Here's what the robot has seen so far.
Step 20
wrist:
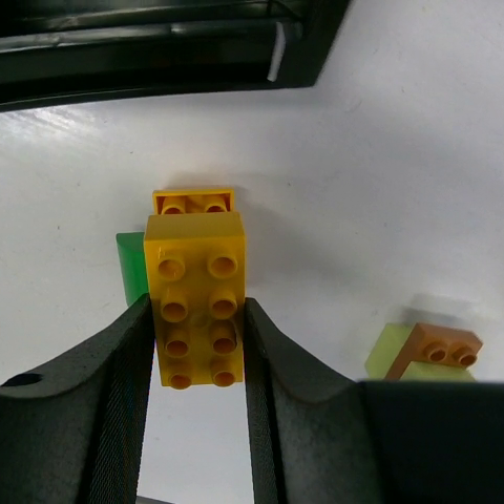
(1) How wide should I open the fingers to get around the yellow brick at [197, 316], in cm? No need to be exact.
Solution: 3
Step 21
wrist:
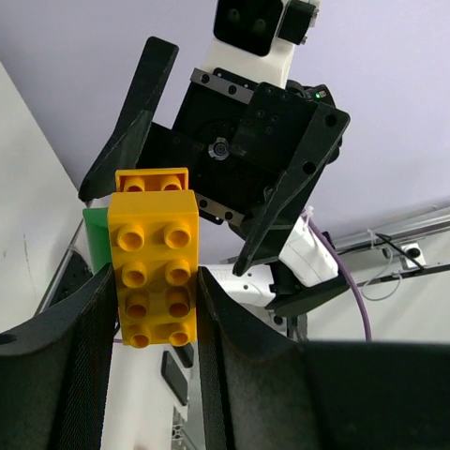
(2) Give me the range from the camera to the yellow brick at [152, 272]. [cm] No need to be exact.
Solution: 13
